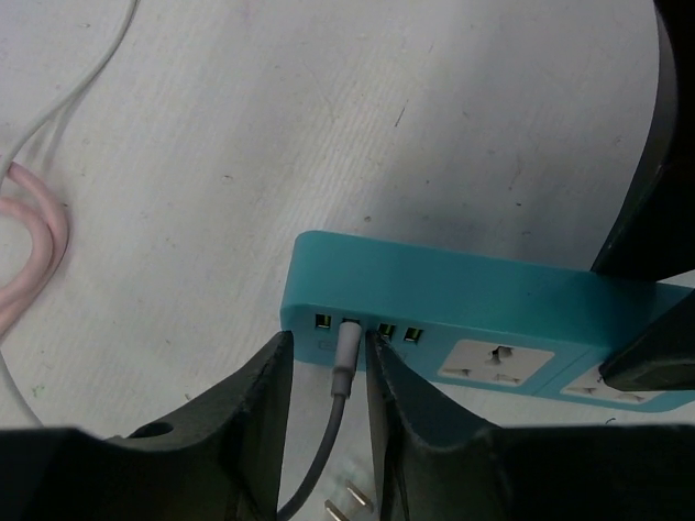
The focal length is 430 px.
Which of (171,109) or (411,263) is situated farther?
(171,109)

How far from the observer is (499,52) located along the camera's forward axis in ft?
0.618

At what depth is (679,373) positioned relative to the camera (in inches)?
4.67

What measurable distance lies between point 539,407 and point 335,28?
0.192 m

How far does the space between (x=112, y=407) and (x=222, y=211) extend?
10.2 cm

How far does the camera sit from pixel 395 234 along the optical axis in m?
0.190

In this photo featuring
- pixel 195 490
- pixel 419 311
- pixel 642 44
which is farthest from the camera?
pixel 642 44

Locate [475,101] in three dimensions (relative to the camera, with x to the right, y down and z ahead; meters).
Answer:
(0.057, -0.070, 0.189)

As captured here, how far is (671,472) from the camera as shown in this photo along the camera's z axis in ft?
0.102

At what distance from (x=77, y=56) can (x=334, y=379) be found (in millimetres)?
183

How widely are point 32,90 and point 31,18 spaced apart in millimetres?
32

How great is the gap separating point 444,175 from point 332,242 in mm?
71

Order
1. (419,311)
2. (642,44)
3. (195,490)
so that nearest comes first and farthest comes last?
(195,490), (419,311), (642,44)

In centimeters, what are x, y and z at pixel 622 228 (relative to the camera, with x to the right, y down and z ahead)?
(8.4, -1.0, 12.9)

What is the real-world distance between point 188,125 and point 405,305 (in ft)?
0.421

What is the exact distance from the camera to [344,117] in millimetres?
190

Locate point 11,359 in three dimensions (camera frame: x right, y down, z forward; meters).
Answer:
(-0.153, 0.045, 0.195)

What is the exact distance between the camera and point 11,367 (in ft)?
0.639

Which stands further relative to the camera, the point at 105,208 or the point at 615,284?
the point at 105,208

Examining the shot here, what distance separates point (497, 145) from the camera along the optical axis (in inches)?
7.42

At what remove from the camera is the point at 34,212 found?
184 mm

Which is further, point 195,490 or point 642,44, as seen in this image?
point 642,44

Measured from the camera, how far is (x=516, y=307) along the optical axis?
0.459ft
